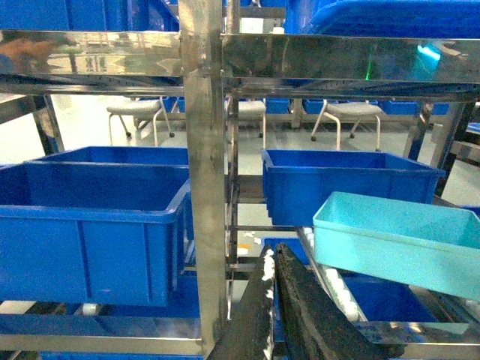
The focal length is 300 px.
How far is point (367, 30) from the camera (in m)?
0.298
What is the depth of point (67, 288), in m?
0.486
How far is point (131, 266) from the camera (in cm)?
47.4
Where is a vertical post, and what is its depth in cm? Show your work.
Pixel: (203, 188)
Endpoints: (190, 178), (224, 178)
Span in the image = 224 - 190 = 34 px
Real span ≈ 3.6 cm
Depth = focal length * real span / span in the image = 300 * 3.6 / 34 = 31.8 cm
